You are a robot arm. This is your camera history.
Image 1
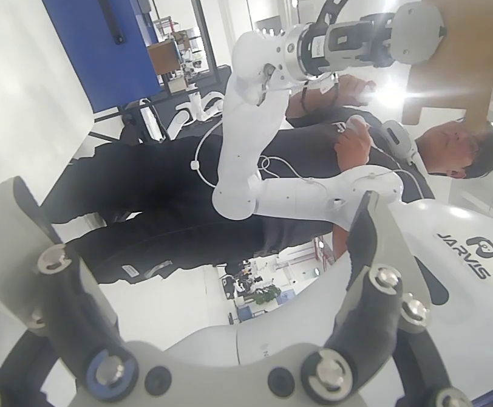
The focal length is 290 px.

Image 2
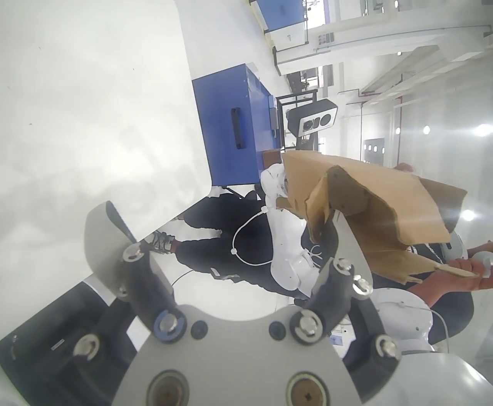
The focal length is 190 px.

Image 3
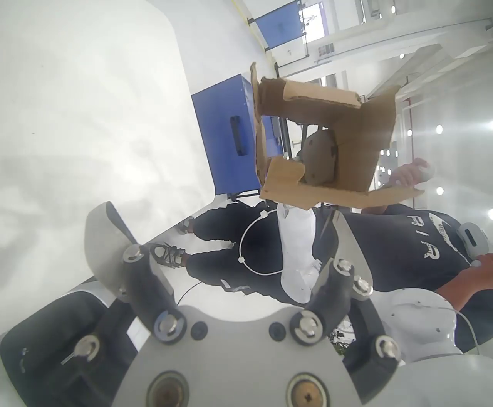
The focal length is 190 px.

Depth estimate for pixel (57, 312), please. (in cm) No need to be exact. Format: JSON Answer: {"estimate_cm": 51}
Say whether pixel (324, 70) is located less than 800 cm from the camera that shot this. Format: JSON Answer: {"estimate": true}
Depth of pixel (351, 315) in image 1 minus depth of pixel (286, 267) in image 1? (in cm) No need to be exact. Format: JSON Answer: {"estimate_cm": -658}
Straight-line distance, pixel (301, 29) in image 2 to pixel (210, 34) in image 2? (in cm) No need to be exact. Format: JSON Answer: {"estimate_cm": 363}
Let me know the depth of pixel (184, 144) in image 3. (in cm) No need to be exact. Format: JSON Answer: {"estimate_cm": 54}
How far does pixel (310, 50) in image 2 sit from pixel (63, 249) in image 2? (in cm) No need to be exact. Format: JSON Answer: {"estimate_cm": 643}
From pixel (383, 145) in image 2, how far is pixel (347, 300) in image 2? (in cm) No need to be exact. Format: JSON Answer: {"estimate_cm": 797}
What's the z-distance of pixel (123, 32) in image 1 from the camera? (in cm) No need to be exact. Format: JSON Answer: {"estimate_cm": 61}
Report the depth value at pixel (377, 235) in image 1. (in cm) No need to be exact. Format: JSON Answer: {"estimate_cm": 10}
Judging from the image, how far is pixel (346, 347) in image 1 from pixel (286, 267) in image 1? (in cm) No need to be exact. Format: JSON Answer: {"estimate_cm": 678}
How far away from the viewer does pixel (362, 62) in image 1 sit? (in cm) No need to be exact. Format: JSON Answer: {"estimate_cm": 33}
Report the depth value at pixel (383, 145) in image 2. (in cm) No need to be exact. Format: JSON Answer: {"estimate_cm": 606}
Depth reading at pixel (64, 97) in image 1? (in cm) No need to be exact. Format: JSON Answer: {"estimate_cm": 48}
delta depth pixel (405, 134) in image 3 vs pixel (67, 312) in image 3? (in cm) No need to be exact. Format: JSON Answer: {"estimate_cm": 519}
